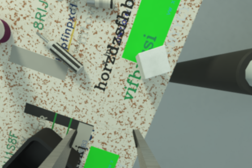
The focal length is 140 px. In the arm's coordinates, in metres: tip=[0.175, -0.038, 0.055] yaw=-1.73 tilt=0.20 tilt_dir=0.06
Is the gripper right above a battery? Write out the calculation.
Battery: at (100, 2)
Going straight down, the gripper lands at: (111, 105)
Error right in the image ≈ -0.017 m
Error up in the image ≈ 0.190 m
Image right, in the arm's axes = (cos(yaw), sin(yaw)) = (cos(-1.73), sin(-1.73)) = (-0.159, -0.987)
Image up, in the arm's axes = (-sin(yaw), cos(yaw)) = (0.987, -0.159)
Move = error right × image right + error up × image up = -0.017 × (-0.159, -0.987) + 0.190 × (0.987, -0.159) = (0.190, -0.013) m
New position = tip + move = (0.175, -0.038) + (0.190, -0.013) = (0.365, -0.051) m
Distance to move = √(0.190² + (-0.013)²) = 0.190 m
Lined up (within 0.02 m)? 0.190 ≥ 0.02, so no
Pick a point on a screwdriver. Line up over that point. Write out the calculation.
Screwdriver: at (63, 55)
Going straight down, the gripper lands at: (111, 105)
Error right in the image ≈ -0.088 m
Error up in the image ≈ 0.100 m
Image right, in the arm's axes = (cos(yaw), sin(yaw)) = (cos(-1.73), sin(-1.73)) = (-0.159, -0.987)
Image up, in the arm's axes = (-sin(yaw), cos(yaw)) = (0.987, -0.159)
Move = error right × image right + error up × image up = -0.088 × (-0.159, -0.987) + 0.100 × (0.987, -0.159) = (0.113, 0.071) m
New position = tip + move = (0.175, -0.038) + (0.113, 0.071) = (0.288, 0.033) m
Distance to move = √(0.113² + 0.071²) = 0.133 m
Lined up before moving (within 0.02 m)? 0.133 ≥ 0.02, so no
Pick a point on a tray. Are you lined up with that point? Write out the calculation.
Tray: at (37, 157)
Going straight down, the gripper lands at: (111, 105)
Error right in the image ≈ -0.171 m
Error up in the image ≈ -0.123 m
Image right, in the arm's axes = (cos(yaw), sin(yaw)) = (cos(-1.73), sin(-1.73)) = (-0.159, -0.987)
Image up, in the arm's axes = (-sin(yaw), cos(yaw)) = (0.987, -0.159)
Move = error right × image right + error up × image up = -0.171 × (-0.159, -0.987) + (-0.123) × (0.987, -0.159) = (-0.094, 0.188) m
New position = tip + move = (0.175, -0.038) + (-0.094, 0.188) = (0.081, 0.150) m
Distance to move = √((-0.094)² + 0.188²) = 0.210 m
Lined up (within 0.02 m)? 0.210 ≥ 0.02, so no
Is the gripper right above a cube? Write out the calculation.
Cube: at (153, 62)
Going straight down, the gripper lands at: (111, 105)
Error right in the image ≈ 0.073 m
Error up in the image ≈ 0.085 m
Image right, in the arm's axes = (cos(yaw), sin(yaw)) = (cos(-1.73), sin(-1.73)) = (-0.159, -0.987)
Image up, in the arm's axes = (-sin(yaw), cos(yaw)) = (0.987, -0.159)
Move = error right × image right + error up × image up = 0.073 × (-0.159, -0.987) + 0.085 × (0.987, -0.159) = (0.072, -0.086) m
New position = tip + move = (0.175, -0.038) + (0.072, -0.086) = (0.247, -0.124) m
Distance to move = √(0.072² + (-0.086)²) = 0.112 m
Lined up (within 0.02 m)? 0.112 ≥ 0.02, so no
